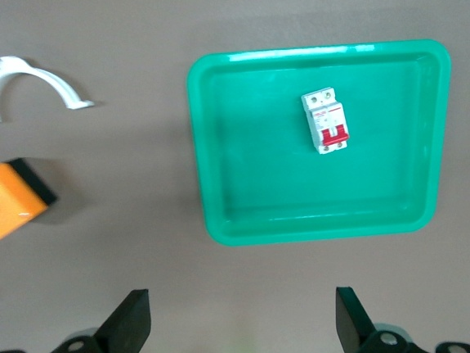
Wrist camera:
Prompt: In the photo, compared with the breaker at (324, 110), is the green tray at (270, 189) down or up?
Response: down

Prompt: Does the green tray at (270, 189) have a width above 0.1 m? Yes or no?
Response: yes

